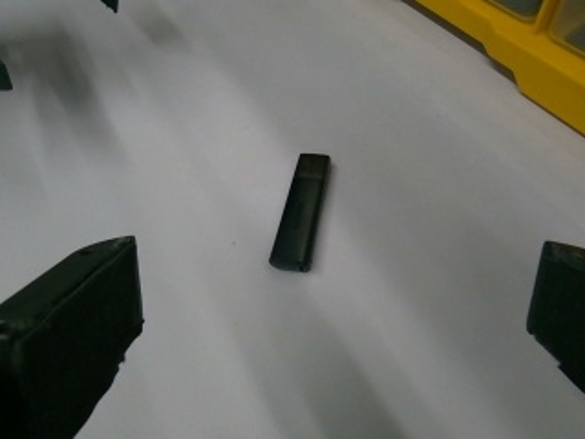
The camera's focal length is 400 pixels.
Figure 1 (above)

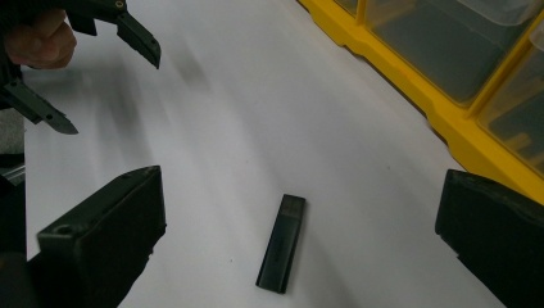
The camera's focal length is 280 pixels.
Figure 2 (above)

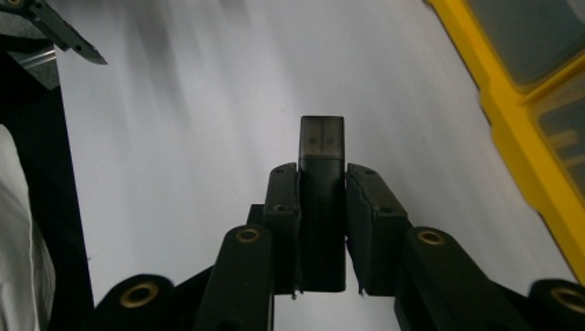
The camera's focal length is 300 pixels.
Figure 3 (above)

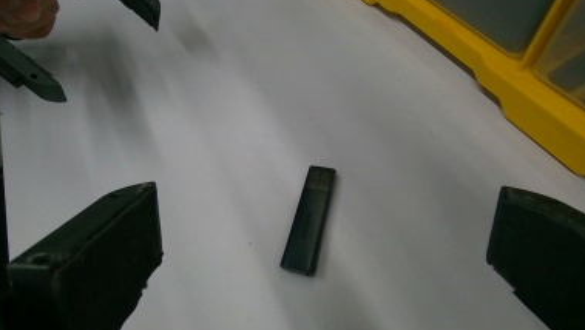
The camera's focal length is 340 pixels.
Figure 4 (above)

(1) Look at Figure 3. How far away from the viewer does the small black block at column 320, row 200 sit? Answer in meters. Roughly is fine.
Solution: 0.09 m
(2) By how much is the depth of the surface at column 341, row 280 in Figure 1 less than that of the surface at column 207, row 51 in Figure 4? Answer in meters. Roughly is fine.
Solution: 0.11 m
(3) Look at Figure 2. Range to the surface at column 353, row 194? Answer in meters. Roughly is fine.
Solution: 0.20 m
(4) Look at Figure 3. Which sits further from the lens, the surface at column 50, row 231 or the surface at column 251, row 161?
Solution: The surface at column 50, row 231
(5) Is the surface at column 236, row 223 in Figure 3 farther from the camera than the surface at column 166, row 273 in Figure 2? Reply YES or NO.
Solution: YES
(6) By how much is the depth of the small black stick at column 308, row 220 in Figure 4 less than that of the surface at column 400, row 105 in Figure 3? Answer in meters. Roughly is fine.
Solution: 0.04 m
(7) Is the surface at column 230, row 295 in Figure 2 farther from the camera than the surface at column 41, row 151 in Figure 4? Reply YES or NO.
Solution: NO
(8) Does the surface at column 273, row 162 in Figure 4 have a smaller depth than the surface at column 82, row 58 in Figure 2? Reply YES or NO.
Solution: YES
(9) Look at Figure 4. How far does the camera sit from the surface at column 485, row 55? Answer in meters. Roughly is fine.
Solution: 0.20 m
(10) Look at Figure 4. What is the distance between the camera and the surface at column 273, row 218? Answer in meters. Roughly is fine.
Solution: 0.19 m
